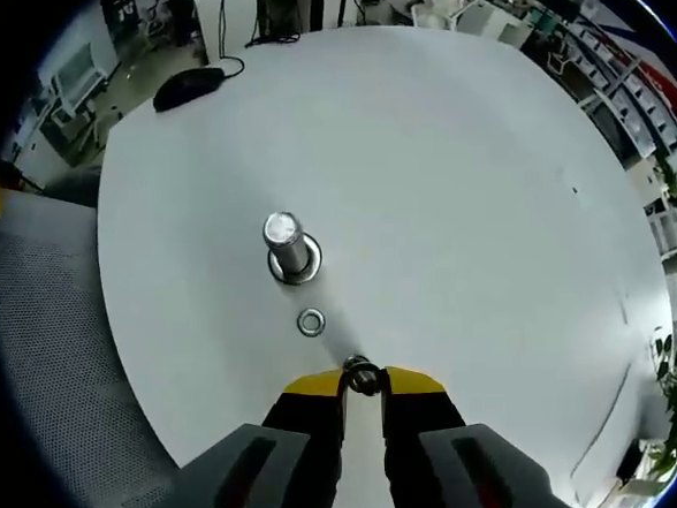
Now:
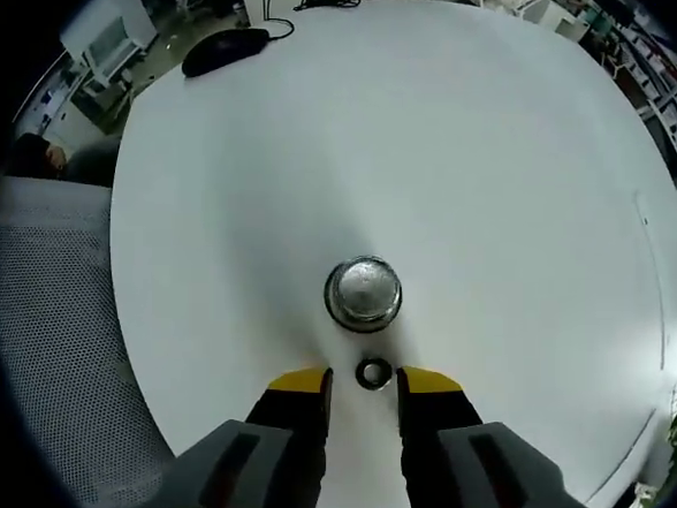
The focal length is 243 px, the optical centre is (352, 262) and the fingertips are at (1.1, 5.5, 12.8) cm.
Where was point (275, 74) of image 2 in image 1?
[230, 107]
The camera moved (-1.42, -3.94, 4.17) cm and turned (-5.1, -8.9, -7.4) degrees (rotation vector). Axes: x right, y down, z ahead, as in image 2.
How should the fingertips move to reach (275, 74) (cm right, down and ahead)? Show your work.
In image 1: (230, 107)
Lens distortion: too large to triangulate
Depth by eye ≈ 17.5 cm
Right of the camera ≈ -7.5 cm
Down from the camera ≈ -18.4 cm
Offset = (right, down, depth) − fingertips = (-7.5, -18.4, 17.5) − (1.1, 5.5, 12.8) = (-8.6, -23.9, 4.7) cm
Would the fingertips close on that exact spot? no
